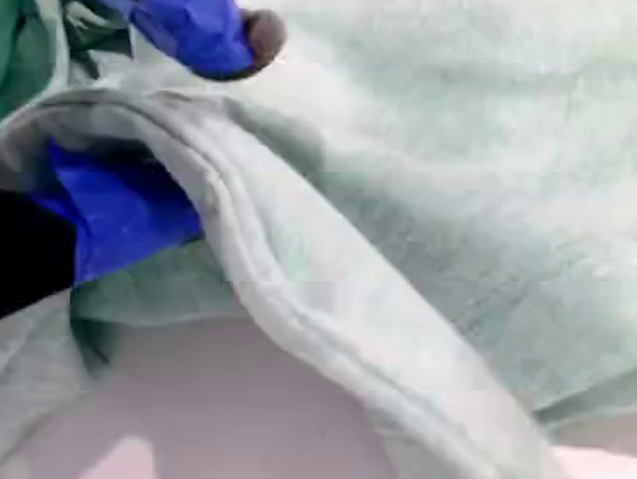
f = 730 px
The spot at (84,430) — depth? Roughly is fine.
Maybe 18 cm.
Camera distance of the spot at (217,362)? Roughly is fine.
Depth: 17 cm.
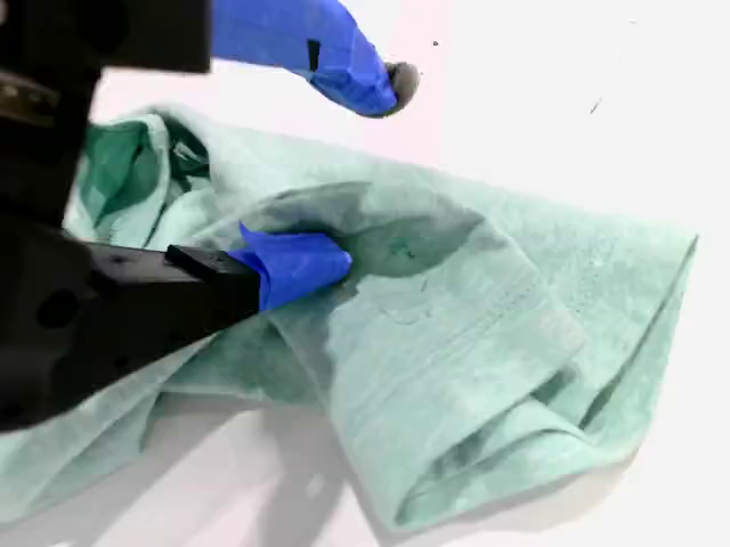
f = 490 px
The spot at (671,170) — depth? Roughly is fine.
Maybe 18 cm.
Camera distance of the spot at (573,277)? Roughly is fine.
Depth: 15 cm.
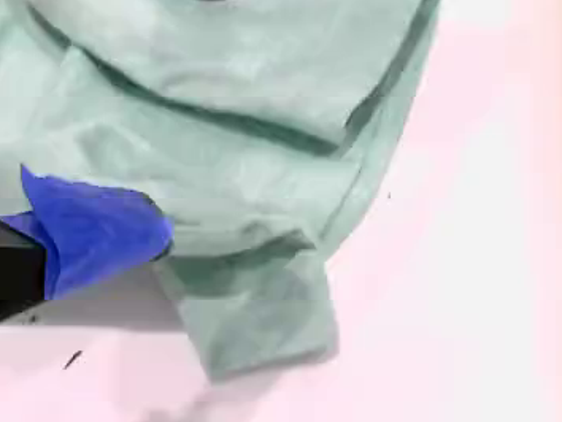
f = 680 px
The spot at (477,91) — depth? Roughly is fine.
Maybe 21 cm.
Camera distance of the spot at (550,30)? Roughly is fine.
Depth: 21 cm.
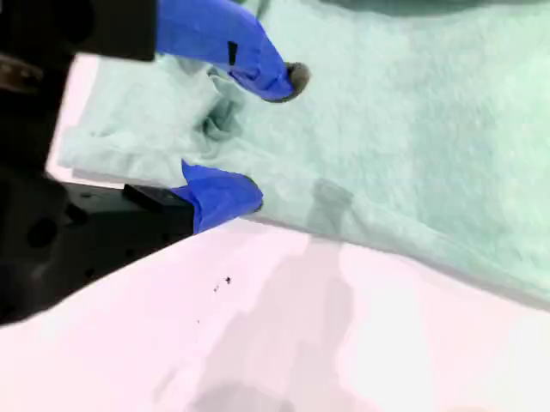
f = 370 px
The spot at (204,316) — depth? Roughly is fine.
Maybe 19 cm.
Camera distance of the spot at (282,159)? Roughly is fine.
Depth: 19 cm.
